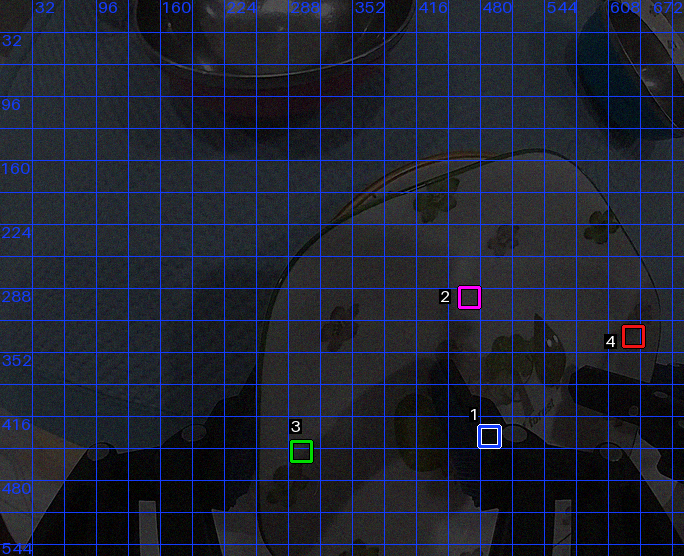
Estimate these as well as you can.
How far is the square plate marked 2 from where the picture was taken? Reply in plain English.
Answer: It's about 14.0 centimetres away.
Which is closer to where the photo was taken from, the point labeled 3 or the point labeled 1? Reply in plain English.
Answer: That's the point labeled 1.
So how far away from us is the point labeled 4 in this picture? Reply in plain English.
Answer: Its depth is about 13.3 centimetres.
